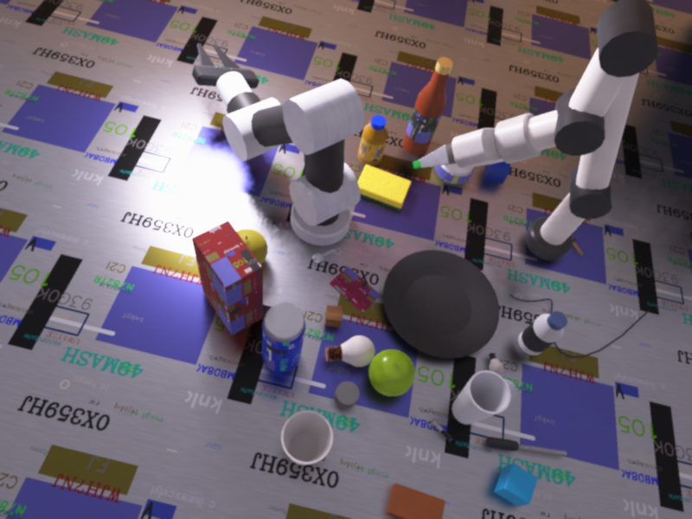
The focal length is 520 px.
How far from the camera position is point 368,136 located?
1079 mm

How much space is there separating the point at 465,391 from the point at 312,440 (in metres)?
0.255

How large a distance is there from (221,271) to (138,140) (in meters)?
0.497

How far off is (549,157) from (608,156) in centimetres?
40.2

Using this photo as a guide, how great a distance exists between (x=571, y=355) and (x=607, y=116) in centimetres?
44.0

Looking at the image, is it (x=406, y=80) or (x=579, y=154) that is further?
(x=406, y=80)

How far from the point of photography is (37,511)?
73.5 centimetres

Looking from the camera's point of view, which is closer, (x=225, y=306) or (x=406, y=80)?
(x=225, y=306)

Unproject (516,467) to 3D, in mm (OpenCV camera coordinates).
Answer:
(268, 326, 814)

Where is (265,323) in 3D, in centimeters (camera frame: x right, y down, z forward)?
(-11.8, 9.3, 76.3)

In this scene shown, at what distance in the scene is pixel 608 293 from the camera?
1.058 metres

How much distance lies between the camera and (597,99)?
2.431 ft

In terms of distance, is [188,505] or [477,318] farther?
[477,318]

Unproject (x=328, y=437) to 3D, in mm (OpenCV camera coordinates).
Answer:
(-26, 266, 776)

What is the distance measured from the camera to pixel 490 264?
41.55 inches

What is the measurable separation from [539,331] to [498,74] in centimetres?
76.7

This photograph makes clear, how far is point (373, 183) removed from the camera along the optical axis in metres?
1.088

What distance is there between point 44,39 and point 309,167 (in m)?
0.792

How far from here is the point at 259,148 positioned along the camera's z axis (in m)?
0.976

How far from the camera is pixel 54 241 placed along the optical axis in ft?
3.116

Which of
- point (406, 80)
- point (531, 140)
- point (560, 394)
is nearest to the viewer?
point (531, 140)

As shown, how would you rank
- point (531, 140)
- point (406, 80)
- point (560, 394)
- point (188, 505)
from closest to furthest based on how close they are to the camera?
1. point (188, 505)
2. point (531, 140)
3. point (560, 394)
4. point (406, 80)

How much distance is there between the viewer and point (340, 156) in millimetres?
881
